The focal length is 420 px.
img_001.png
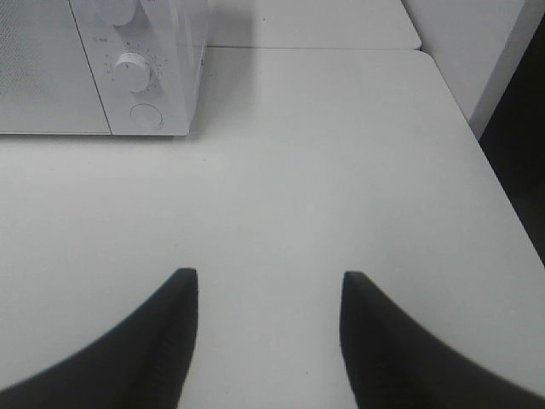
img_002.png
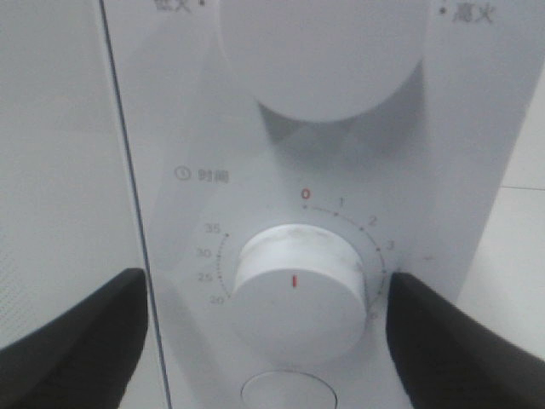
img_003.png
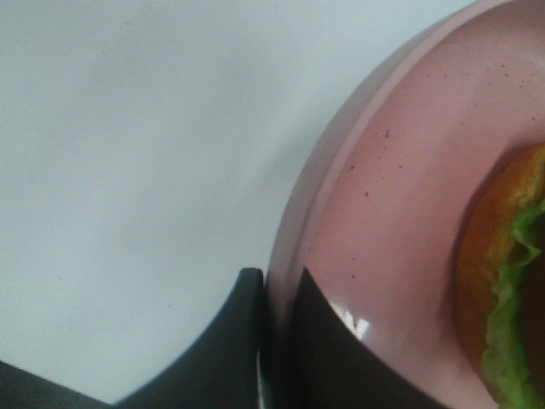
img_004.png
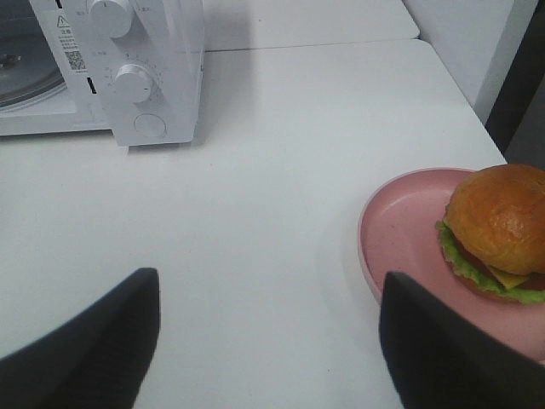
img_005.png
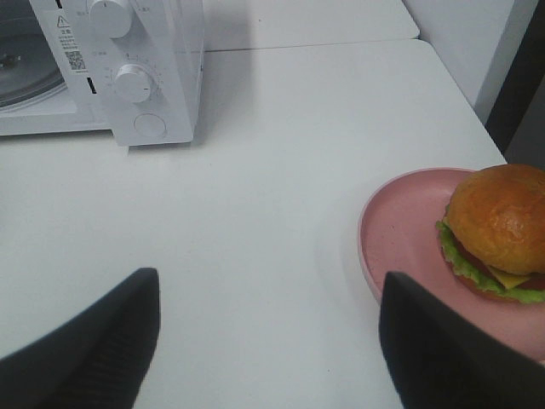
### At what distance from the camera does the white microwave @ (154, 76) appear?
~0.448 m

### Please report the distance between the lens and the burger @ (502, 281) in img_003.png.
~0.132 m

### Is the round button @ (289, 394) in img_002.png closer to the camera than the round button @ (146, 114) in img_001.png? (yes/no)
yes

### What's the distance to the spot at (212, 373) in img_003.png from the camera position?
~0.069 m

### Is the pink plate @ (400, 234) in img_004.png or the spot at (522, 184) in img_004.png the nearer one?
the spot at (522, 184) in img_004.png

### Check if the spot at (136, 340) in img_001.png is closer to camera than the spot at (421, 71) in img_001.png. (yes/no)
yes

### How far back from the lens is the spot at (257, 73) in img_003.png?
~0.288 m

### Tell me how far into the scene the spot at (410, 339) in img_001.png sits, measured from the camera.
~0.083 m

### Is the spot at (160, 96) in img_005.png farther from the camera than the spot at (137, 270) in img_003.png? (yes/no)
yes

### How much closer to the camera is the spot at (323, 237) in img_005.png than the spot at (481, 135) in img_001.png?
0.185 m

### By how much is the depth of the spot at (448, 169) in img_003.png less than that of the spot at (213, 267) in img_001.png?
0.265 m

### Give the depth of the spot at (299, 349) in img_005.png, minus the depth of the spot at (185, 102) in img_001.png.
-0.132 m

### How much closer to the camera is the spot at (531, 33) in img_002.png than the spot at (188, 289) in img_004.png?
0.314 m

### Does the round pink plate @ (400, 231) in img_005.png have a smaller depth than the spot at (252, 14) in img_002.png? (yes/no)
no

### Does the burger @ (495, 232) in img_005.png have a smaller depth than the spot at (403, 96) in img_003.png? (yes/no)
no

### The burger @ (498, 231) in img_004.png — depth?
~0.337 m

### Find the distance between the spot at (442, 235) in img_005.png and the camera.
~0.402 m

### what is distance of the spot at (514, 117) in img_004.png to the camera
~0.570 m

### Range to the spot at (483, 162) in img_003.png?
~0.145 m

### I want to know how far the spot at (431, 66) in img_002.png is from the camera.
~0.086 m

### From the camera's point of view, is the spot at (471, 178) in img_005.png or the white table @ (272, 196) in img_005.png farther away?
the white table @ (272, 196) in img_005.png

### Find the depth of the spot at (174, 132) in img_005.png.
~0.507 m

